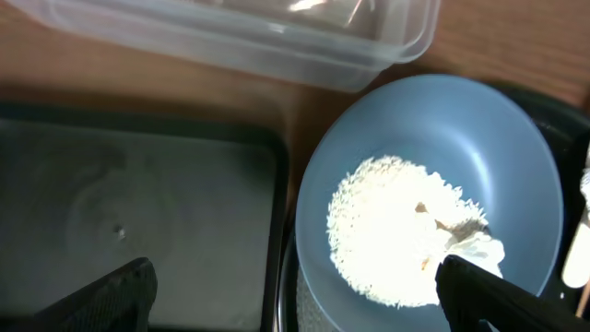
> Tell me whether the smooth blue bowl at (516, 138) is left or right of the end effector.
right
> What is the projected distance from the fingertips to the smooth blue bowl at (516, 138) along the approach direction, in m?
0.146
